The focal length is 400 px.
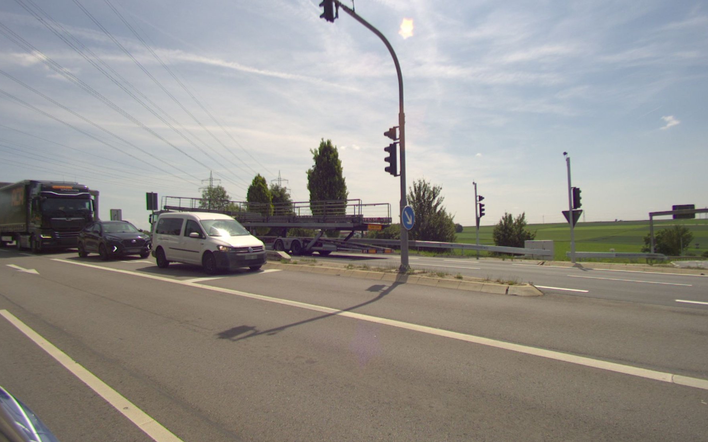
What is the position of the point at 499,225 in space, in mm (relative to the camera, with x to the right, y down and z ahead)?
(15463, 406, 42814)

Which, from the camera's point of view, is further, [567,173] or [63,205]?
[63,205]

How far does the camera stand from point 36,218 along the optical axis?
66.6ft

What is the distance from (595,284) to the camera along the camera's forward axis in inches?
399

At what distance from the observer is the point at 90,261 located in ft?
53.5

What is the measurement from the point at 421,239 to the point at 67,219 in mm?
22969

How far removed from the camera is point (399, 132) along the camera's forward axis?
10.3 metres

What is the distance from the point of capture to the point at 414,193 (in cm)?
3078

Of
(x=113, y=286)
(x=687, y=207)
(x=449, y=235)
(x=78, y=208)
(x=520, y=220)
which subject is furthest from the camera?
(x=687, y=207)

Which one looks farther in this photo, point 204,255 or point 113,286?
point 204,255

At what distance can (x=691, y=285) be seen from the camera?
10.4 m

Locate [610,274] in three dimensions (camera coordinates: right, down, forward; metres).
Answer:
(8.17, 1.66, 12.96)

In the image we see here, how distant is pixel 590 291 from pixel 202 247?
9838 millimetres

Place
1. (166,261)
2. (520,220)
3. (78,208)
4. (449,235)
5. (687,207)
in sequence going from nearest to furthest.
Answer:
1. (166,261)
2. (78,208)
3. (449,235)
4. (520,220)
5. (687,207)

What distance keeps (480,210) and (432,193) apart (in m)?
6.84

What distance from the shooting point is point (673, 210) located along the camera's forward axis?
5232 centimetres

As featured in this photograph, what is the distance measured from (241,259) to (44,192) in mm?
16072

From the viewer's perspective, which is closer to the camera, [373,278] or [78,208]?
[373,278]

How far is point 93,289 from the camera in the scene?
893 centimetres

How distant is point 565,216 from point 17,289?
1840cm

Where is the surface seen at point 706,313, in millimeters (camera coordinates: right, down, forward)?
(5534, 1409, 6456)

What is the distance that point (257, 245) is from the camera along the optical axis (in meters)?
11.7

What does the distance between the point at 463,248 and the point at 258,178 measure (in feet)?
82.2
